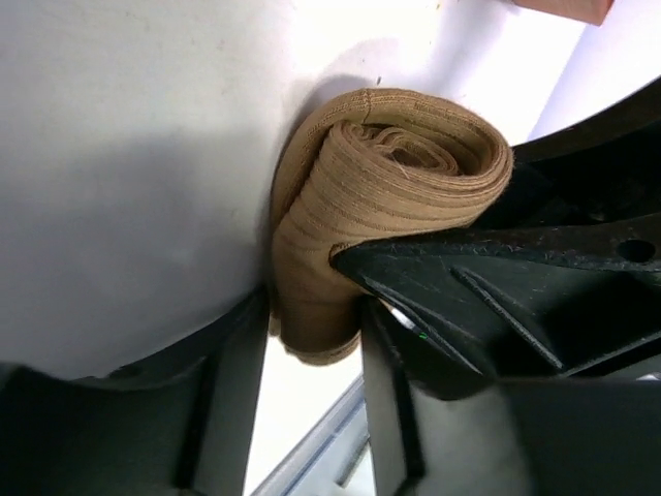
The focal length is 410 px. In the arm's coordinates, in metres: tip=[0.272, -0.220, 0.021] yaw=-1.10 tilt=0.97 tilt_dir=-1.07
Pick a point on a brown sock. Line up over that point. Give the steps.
Brown sock: at (384, 162)
Going straight down, the gripper lands at: (312, 298)
Offset right in the picture ≈ 0.014 m
Offset up in the picture ≈ 0.059 m
Picture right, in the arm's axes = (cos(yaw), sin(yaw)) = (cos(-1.10), sin(-1.10)) = (0.454, -0.891)
Picture up, in the arm's axes = (-sin(yaw), cos(yaw)) = (0.891, 0.454)
Move = offset right × picture right + offset up × picture up = 0.014 × (0.454, -0.891) + 0.059 × (0.891, 0.454) = (0.059, 0.014) m
Goal = tip + move = (0.272, -0.220) + (0.059, 0.014) = (0.331, -0.206) m
Distance to move = √(0.059² + 0.014²) = 0.061 m
Lined up before moving (within 0.02 m)? 0.061 ≥ 0.02, so no
